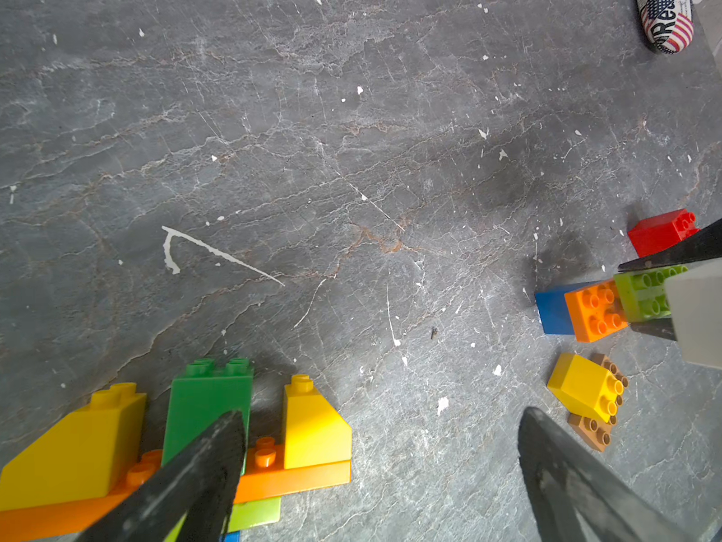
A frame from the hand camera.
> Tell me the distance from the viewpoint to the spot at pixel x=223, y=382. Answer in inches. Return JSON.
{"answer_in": 5}
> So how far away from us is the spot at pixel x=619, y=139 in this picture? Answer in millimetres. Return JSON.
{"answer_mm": 308}
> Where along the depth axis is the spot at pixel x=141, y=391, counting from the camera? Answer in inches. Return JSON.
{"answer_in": 6}
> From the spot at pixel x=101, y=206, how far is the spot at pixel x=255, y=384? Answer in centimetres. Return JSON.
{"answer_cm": 11}
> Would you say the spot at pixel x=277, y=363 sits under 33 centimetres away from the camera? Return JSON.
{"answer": true}
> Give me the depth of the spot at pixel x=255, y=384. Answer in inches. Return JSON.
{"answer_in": 7}
